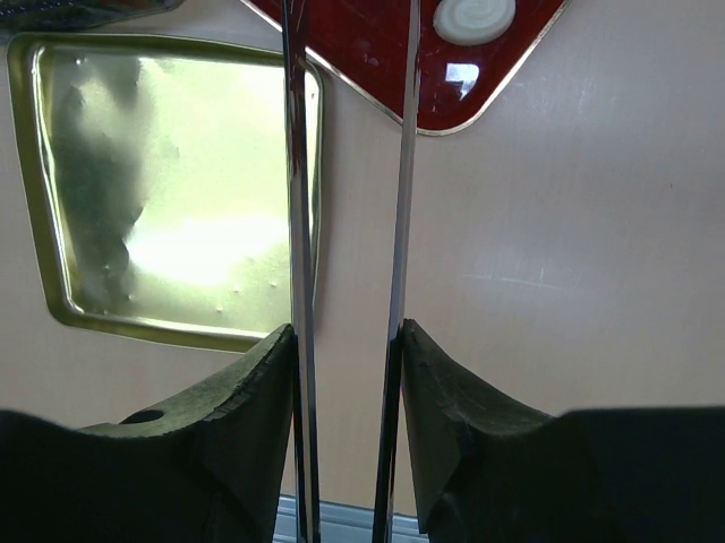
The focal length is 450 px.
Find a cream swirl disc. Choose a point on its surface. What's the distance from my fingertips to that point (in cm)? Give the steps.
Where the fingertips would meet: pixel (348, 332), depth: about 14.9 cm
Cream swirl disc: pixel (465, 22), depth: about 20.9 cm
Forward = object depth - fingertip depth = 20.9 - 14.9 = 6.0 cm
Right of the fingertips: about 5.3 cm
Down from the fingertips: about -13.9 cm
Straight-line distance = sqrt(forward^2 + right^2 + down^2) = sqrt(6.0^2 + 5.3^2 + (-13.9)^2) = 16.0 cm
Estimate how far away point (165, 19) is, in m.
0.23
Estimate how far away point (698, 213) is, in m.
0.24
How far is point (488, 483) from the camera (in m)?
0.05
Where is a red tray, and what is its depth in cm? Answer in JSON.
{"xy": [358, 36], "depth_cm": 22.7}
